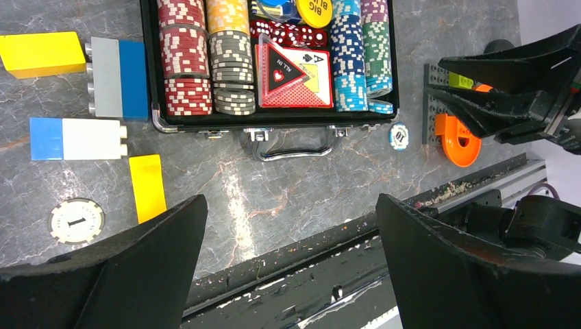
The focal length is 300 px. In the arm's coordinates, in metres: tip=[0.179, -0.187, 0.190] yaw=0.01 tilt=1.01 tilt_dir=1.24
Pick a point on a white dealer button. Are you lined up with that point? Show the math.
White dealer button: at (77, 221)
Going straight down, the gripper lands at: (210, 189)
Error right in the image ≈ -0.113 m
Error up in the image ≈ -0.025 m
Image right, in the arm's axes = (cos(yaw), sin(yaw)) = (cos(0.01), sin(0.01)) = (1.000, 0.010)
Image up, in the arm's axes = (-sin(yaw), cos(yaw)) = (-0.010, 1.000)
Move = error right × image right + error up × image up = -0.113 × (1.000, 0.010) + (-0.025) × (-0.010, 1.000) = (-0.113, -0.026) m
New position = tip + move = (0.179, -0.187) + (-0.113, -0.026) = (0.066, -0.213) m
Distance to move = √((-0.113)² + (-0.026)²) = 0.116 m
Lined up (within 0.02 m)? 0.116 ≥ 0.02, so no
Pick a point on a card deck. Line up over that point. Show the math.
Card deck: at (322, 70)
Going straight down, the gripper lands at: (210, 189)
Error right in the image ≈ 0.116 m
Error up in the image ≈ 0.136 m
Image right, in the arm's axes = (cos(yaw), sin(yaw)) = (cos(0.01), sin(0.01)) = (1.000, 0.010)
Image up, in the arm's axes = (-sin(yaw), cos(yaw)) = (-0.010, 1.000)
Move = error right × image right + error up × image up = 0.116 × (1.000, 0.010) + 0.136 × (-0.010, 1.000) = (0.115, 0.137) m
New position = tip + move = (0.179, -0.187) + (0.115, 0.137) = (0.294, -0.050) m
Distance to move = √(0.115² + 0.137²) = 0.179 m
Already lined up (within 0.02 m)? 0.179 ≥ 0.02, so no
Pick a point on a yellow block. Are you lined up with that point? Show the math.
Yellow block: at (147, 187)
Going straight down, the gripper lands at: (210, 189)
Error right in the image ≈ -0.060 m
Error up in the image ≈ 0.004 m
Image right, in the arm's axes = (cos(yaw), sin(yaw)) = (cos(0.01), sin(0.01)) = (1.000, 0.010)
Image up, in the arm's axes = (-sin(yaw), cos(yaw)) = (-0.010, 1.000)
Move = error right × image right + error up × image up = -0.060 × (1.000, 0.010) + 0.004 × (-0.010, 1.000) = (-0.060, 0.003) m
New position = tip + move = (0.179, -0.187) + (-0.060, 0.003) = (0.119, -0.184) m
Distance to move = √((-0.060)² + 0.003²) = 0.060 m
Lined up (within 0.02 m)? 0.060 ≥ 0.02, so no
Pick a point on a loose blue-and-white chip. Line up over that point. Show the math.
Loose blue-and-white chip: at (399, 136)
Going straight down, the gripper lands at: (210, 189)
Error right in the image ≈ 0.273 m
Error up in the image ≈ 0.075 m
Image right, in the arm's axes = (cos(yaw), sin(yaw)) = (cos(0.01), sin(0.01)) = (1.000, 0.010)
Image up, in the arm's axes = (-sin(yaw), cos(yaw)) = (-0.010, 1.000)
Move = error right × image right + error up × image up = 0.273 × (1.000, 0.010) + 0.075 × (-0.010, 1.000) = (0.272, 0.078) m
New position = tip + move = (0.179, -0.187) + (0.272, 0.078) = (0.451, -0.109) m
Distance to move = √(0.272² + 0.078²) = 0.283 m
Already lined up (within 0.02 m)? 0.283 ≥ 0.02, so no
